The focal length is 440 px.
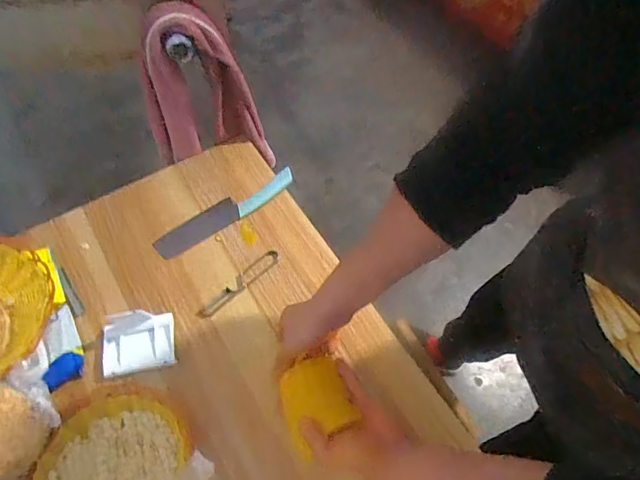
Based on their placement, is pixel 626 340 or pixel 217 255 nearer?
pixel 626 340

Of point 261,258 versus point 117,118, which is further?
point 117,118

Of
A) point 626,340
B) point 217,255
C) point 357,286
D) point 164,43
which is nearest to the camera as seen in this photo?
point 626,340

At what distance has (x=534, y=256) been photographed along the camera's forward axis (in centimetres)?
75.8

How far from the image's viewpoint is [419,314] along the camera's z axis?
5.267 feet

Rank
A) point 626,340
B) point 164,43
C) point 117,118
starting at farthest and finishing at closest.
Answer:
point 117,118 → point 164,43 → point 626,340

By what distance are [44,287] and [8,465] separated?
0.23 meters

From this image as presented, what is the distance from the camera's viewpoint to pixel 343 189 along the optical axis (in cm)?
175.3

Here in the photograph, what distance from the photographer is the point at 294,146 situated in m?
1.87

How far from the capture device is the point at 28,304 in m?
0.64

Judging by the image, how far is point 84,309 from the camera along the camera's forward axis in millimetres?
686

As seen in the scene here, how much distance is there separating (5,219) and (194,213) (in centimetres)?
84.6

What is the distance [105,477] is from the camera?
562mm

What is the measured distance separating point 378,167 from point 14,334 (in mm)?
1348

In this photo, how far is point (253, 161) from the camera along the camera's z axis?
0.89 meters

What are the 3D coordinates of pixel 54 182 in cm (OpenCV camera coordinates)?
(-76.7, -16.6, 127.9)

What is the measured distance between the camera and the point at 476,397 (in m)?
1.37

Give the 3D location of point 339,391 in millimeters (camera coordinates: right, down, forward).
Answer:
(26, 199, 574)

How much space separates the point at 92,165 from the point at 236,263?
82.6cm

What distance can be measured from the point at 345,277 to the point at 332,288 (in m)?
0.02

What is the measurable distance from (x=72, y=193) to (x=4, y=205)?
0.566 feet

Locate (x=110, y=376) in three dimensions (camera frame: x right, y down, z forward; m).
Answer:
(-0.299, 0.194, 0.631)

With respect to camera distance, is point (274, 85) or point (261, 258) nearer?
point (261, 258)
